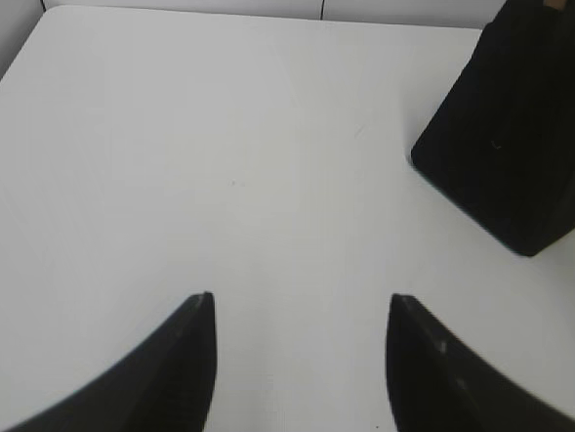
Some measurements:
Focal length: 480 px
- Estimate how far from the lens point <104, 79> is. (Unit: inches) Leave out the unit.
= 21.8
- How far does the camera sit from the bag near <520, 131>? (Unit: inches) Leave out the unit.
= 15.8
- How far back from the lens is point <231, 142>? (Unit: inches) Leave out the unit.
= 19.6
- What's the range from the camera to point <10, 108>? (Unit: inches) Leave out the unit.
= 20.1
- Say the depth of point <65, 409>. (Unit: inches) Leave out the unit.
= 2.8
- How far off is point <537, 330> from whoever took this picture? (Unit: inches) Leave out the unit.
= 14.8
